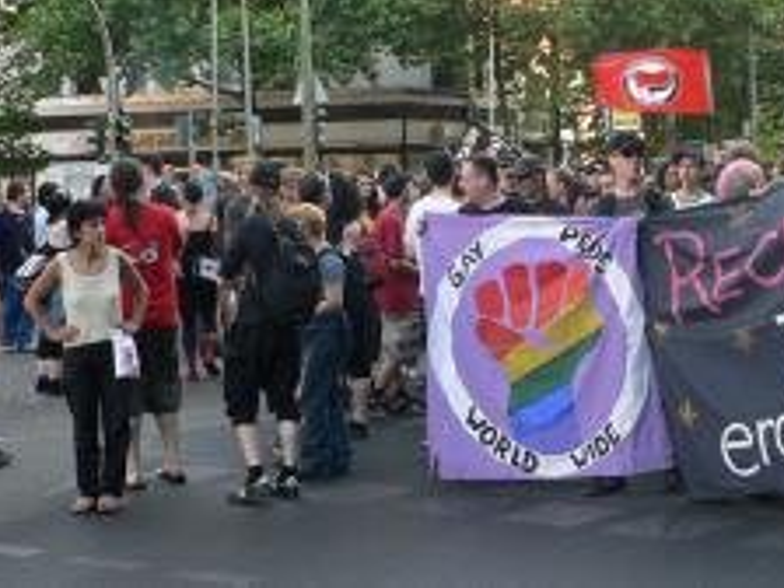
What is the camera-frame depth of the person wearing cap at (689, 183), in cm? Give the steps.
Edge pixels: (683, 151), (683, 208)
Physical size across the line of sight ≈ 33.0 cm
Apparent size = 208 − 151 = 57 px
Focal length ≈ 1890 px
Distance from the camera = focal length × physical size / apparent size = 1890 × 33.0 / 57 = 1094.2 cm
